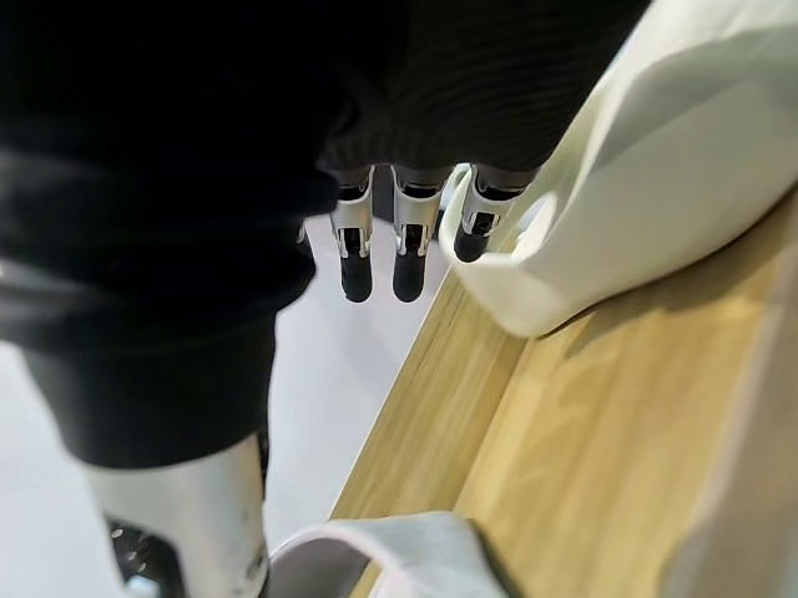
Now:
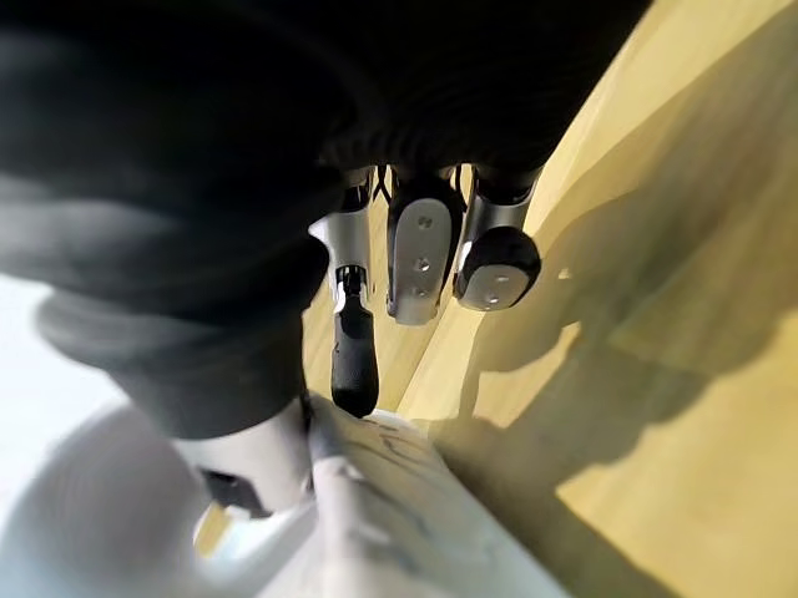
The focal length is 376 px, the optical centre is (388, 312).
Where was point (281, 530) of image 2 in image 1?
out of view
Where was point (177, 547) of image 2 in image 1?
out of view
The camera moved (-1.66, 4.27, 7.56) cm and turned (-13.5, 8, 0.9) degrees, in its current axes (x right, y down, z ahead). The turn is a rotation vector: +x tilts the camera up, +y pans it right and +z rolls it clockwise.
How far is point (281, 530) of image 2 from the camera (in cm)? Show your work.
Match in image 1: out of view, so can't triangulate
Estimated depth ~ 10.1 cm
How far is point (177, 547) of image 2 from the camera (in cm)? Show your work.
Match in image 1: out of view, so can't triangulate
Estimated depth ~ 12.5 cm
